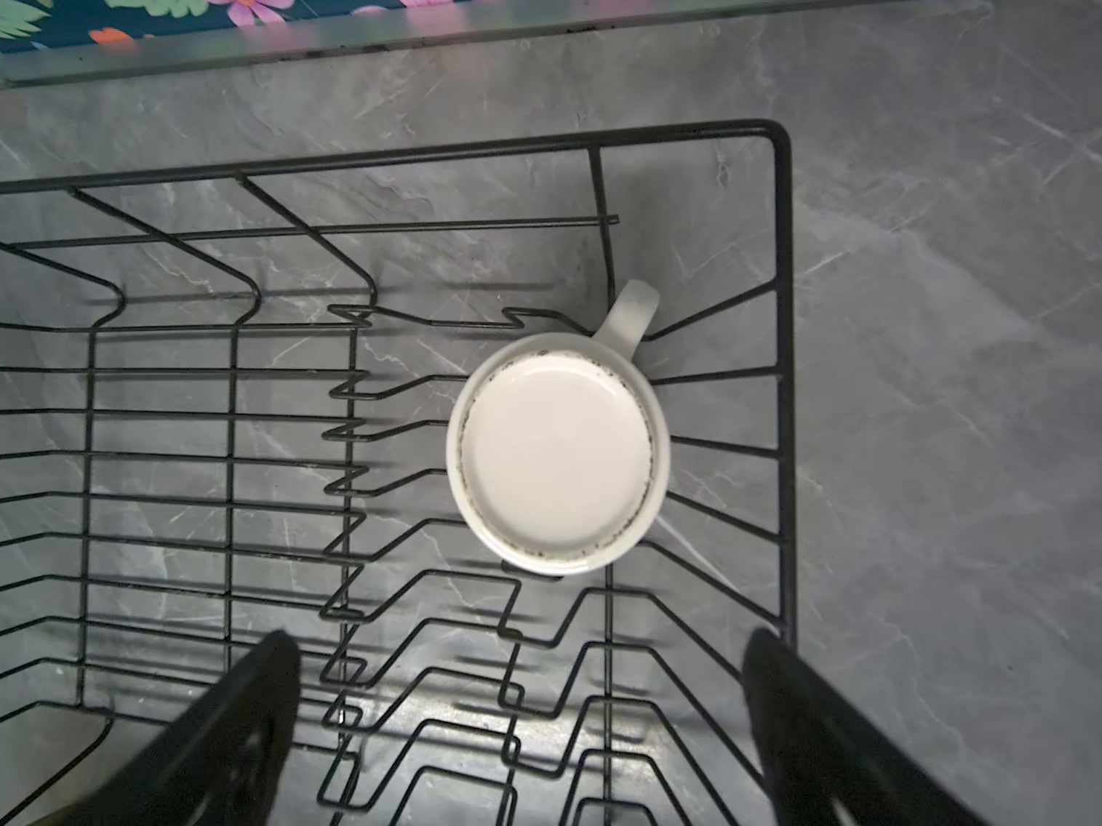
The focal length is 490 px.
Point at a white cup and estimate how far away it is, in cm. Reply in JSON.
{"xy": [558, 446], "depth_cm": 17.2}
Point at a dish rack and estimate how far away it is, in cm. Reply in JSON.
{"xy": [5, 633], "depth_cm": 34.4}
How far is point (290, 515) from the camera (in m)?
0.308
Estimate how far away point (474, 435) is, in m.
0.176
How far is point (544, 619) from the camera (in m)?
0.277
